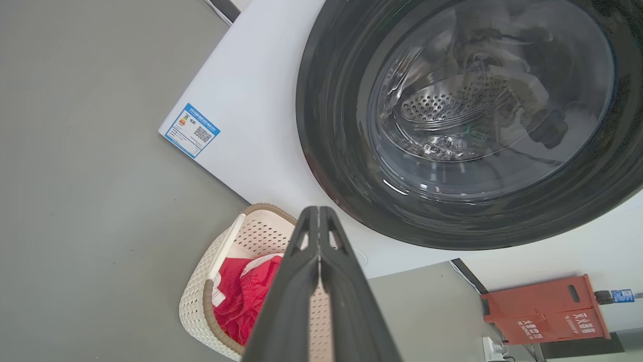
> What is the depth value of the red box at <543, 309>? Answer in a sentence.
It's about 47.6 inches away.
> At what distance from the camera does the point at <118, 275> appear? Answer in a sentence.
It's roughly 15.9 inches from the lens.
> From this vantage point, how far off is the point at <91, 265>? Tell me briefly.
Around 15.1 inches.
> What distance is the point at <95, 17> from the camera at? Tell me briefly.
21.1 inches or so.
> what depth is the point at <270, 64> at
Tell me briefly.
Depth: 15.5 inches.
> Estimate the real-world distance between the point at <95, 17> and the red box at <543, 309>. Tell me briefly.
Around 74.1 inches, point to point.
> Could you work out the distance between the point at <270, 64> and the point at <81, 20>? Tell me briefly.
approx 17.8 inches
